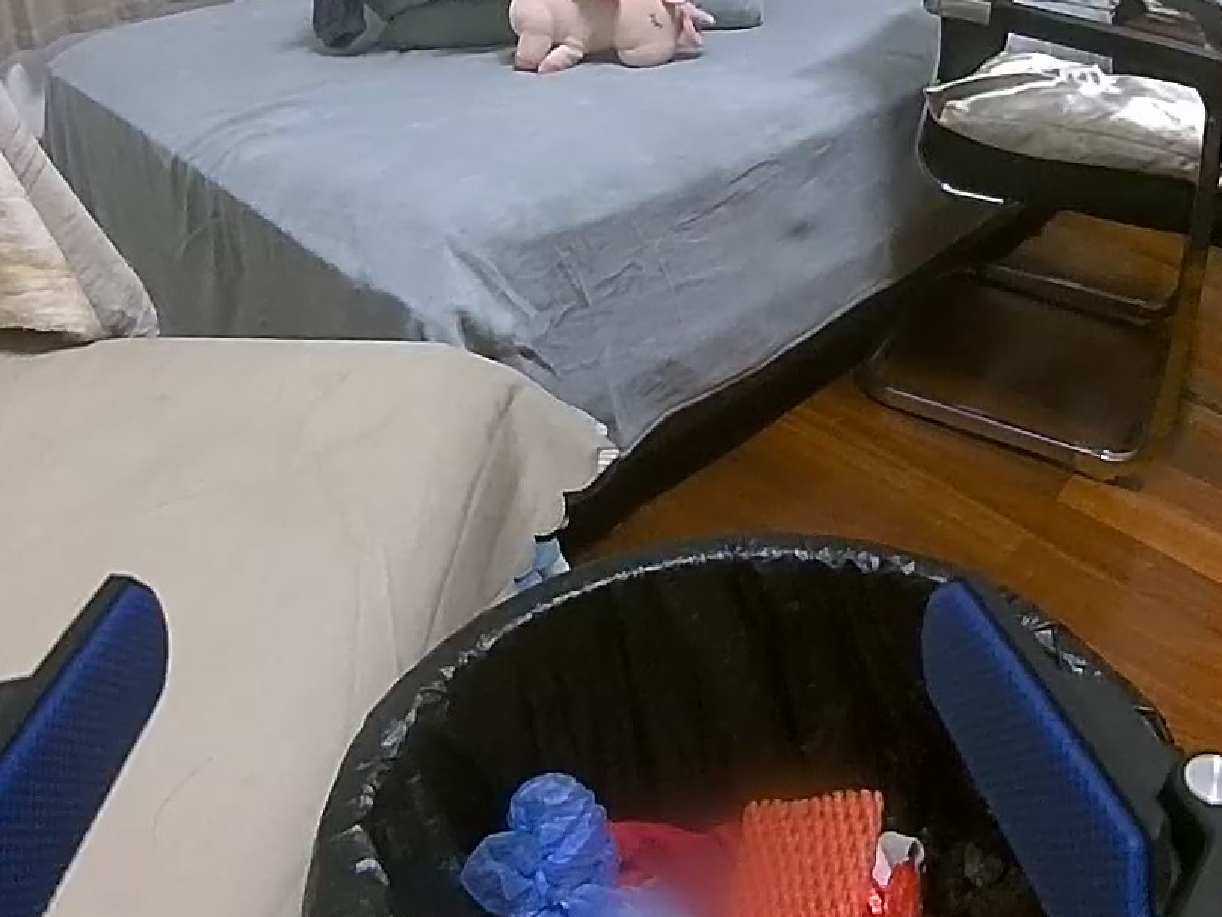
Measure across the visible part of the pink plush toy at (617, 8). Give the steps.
True size: about 29.2 cm
Endpoints: (509, 8), (698, 8)
Size in the image = 698 - 509 = 189 px
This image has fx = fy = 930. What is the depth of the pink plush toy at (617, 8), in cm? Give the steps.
Distance from the camera = focal length * true size / size in the image = 930 * 29.2 / 189 = 143.7 cm
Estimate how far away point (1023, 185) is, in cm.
107.8
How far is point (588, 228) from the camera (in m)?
0.963
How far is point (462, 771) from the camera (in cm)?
36.7
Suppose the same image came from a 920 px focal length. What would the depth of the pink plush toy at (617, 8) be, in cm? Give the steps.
Distance from the camera = focal length * true size / size in the image = 920 * 29.2 / 189 = 142.1 cm
